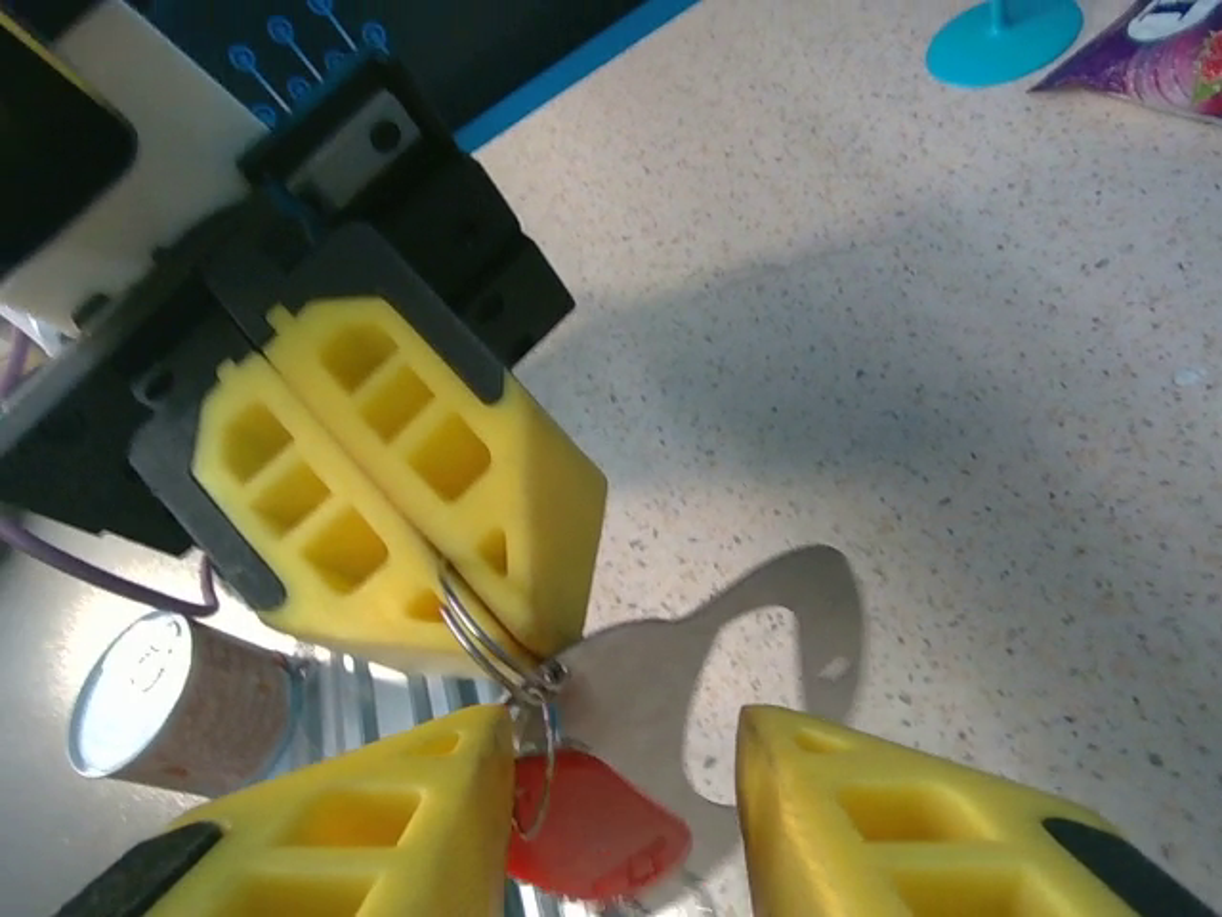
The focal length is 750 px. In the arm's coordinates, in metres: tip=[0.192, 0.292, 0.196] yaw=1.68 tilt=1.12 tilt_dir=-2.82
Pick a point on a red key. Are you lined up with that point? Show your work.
Red key: at (604, 841)
Where the gripper would land if it went straight down: (860, 888)
Error right in the image ~ -0.016 m
Error up in the image ~ -0.006 m, ignoring height (the point only appears above the landing spot because of the viewpoint)
Image right, in the arm's axes = (cos(yaw), sin(yaw)) = (cos(1.68), sin(1.68)) = (-0.109, 0.994)
Image up, in the arm's axes = (-sin(yaw), cos(yaw)) = (-0.994, -0.109)
Move = error right * image right + error up * image up = -0.016 * (-0.109, 0.994) + (-0.006) * (-0.994, -0.109) = (0.008, -0.015) m
Target = tip + move = (0.192, 0.292) + (0.008, -0.015) = (0.200, 0.277) m
Distance to move = sqrt(0.008**2 + (-0.015)**2) = 0.017 m
Lined up (within 0.02 m)? 0.017 < 0.02, so yes
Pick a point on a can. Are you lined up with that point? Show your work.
Can: at (184, 707)
Where the gripper would land if it went straight down: (860, 888)
Error right in the image ~ -0.259 m
Error up in the image ~ 0.073 m
Image right, in the arm's axes = (cos(yaw), sin(yaw)) = (cos(1.68), sin(1.68)) = (-0.109, 0.994)
Image up, in the arm's axes = (-sin(yaw), cos(yaw)) = (-0.994, -0.109)
Move = error right * image right + error up * image up = -0.259 * (-0.109, 0.994) + 0.073 * (-0.994, -0.109) = (-0.044, -0.265) m
Target = tip + move = (0.192, 0.292) + (-0.044, -0.265) = (0.148, 0.027) m
Distance to move = sqrt((-0.044)**2 + (-0.265)**2) = 0.269 m
Lined up (within 0.02 m)? 0.269 >= 0.02, so no
